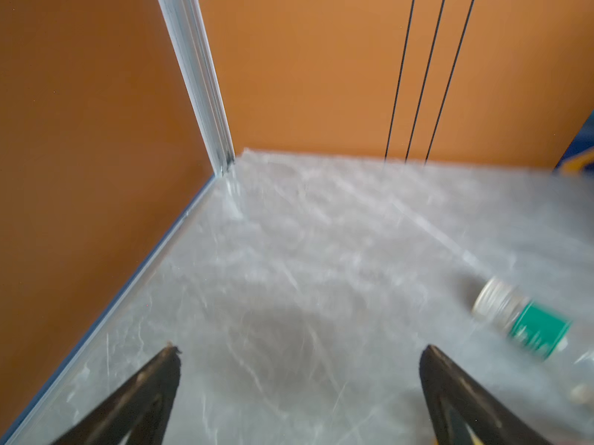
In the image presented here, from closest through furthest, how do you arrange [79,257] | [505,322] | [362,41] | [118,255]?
[505,322]
[79,257]
[118,255]
[362,41]

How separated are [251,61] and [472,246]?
1.416 ft

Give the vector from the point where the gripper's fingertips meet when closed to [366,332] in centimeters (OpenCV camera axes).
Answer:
(6.9, 5.3, 15.6)

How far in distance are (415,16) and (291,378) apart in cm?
44.7

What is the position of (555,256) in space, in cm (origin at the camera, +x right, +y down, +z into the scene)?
(31.0, 3.8, 29.6)

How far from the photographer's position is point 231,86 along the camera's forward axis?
0.464m

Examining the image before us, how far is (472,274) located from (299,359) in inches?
8.53

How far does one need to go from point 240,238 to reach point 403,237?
0.223 m

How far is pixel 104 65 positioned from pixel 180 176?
0.181 metres

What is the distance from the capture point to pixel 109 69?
0.306m

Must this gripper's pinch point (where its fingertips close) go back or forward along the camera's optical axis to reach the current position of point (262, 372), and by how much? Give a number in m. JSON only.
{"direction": "forward", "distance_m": 0.139}

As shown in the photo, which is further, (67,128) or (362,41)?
(362,41)

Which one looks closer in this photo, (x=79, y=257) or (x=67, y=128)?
(x=67, y=128)

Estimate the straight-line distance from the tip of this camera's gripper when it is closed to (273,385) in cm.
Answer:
15.9

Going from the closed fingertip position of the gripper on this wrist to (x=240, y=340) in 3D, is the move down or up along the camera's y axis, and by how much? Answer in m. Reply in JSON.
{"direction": "down", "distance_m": 0.062}

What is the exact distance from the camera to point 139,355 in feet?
0.829

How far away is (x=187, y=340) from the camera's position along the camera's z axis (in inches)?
10.21

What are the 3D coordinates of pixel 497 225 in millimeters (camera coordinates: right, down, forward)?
(273, 3, 337)

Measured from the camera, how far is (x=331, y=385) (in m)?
0.223

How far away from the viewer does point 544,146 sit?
1.313ft

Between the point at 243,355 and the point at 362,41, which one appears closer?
the point at 243,355

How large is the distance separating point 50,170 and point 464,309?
451mm

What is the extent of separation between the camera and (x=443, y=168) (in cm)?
43.3

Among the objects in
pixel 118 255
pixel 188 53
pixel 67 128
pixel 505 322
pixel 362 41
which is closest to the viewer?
pixel 505 322

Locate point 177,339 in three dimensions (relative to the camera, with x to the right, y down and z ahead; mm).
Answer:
(-123, 112, 261)

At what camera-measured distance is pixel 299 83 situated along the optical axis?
43.0 cm

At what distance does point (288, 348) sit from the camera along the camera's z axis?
0.809 feet
